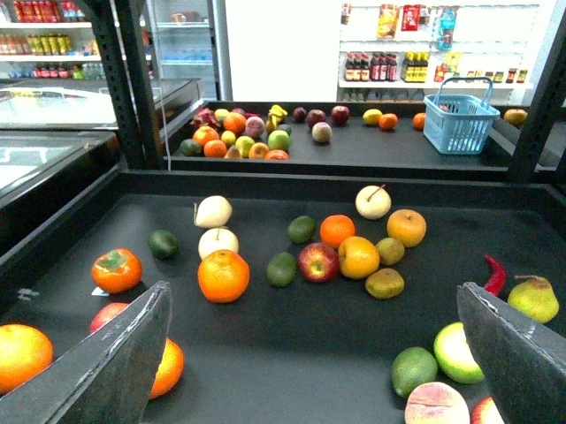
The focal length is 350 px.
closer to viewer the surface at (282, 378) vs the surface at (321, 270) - the surface at (282, 378)
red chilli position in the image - (496, 274)
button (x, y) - not visible
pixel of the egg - not visible
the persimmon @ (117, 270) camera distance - 66.2 cm
